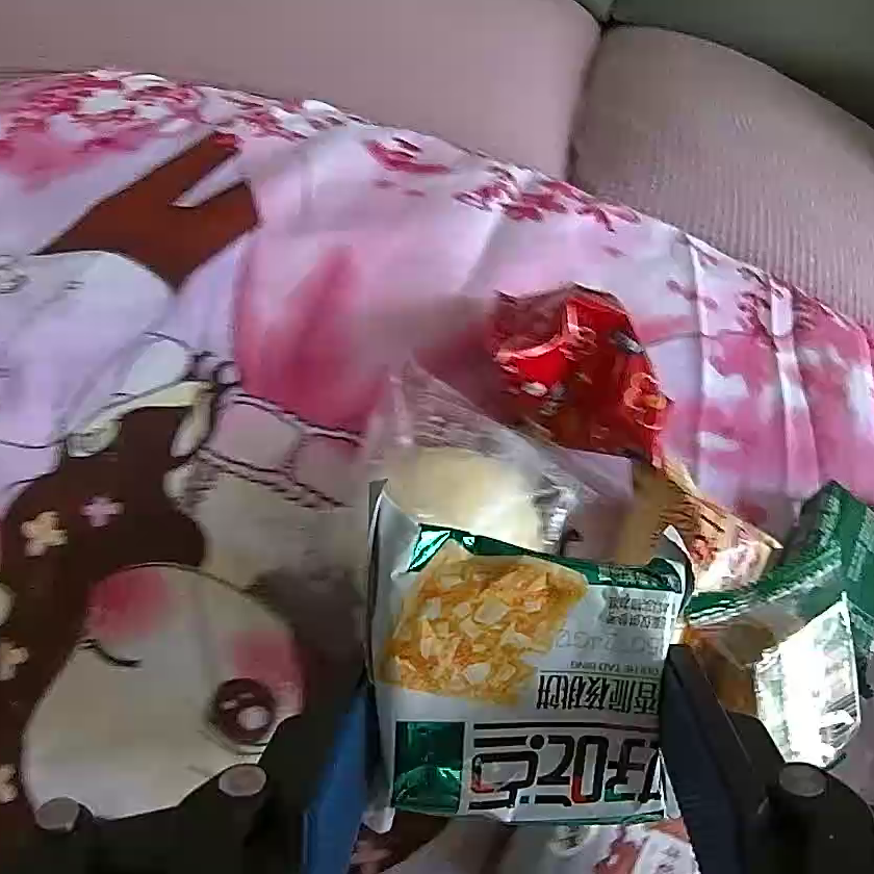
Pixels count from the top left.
Test: the red foil snack bag at 571,365 width greater than 1 inch? True or false? true
What's the range from the camera to the red foil snack bag at 571,365? approx. 8.2 inches
What's the z-distance of the cartoon-print blanket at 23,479 from the camera? approx. 6.3 inches
